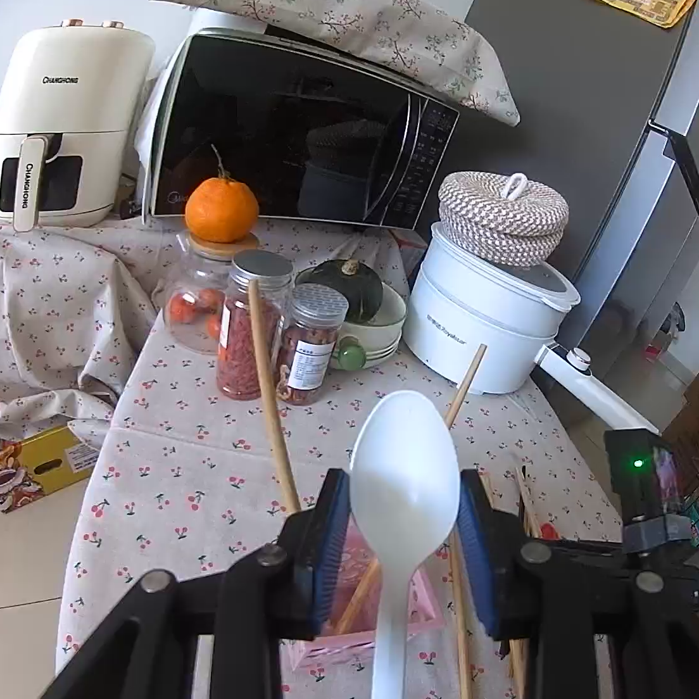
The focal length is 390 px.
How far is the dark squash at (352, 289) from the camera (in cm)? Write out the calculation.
Real size: about 9.3 cm
Endpoints: (320, 264), (378, 309)
Apparent size = sqrt((378 - 320)^2 + (309 - 264)^2) = 73 px
Depth = focal length * real size / apparent size = 390 * 9.3 / 73 = 49.7 cm
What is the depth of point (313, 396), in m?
0.418
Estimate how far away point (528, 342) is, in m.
0.490
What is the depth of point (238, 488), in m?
0.308
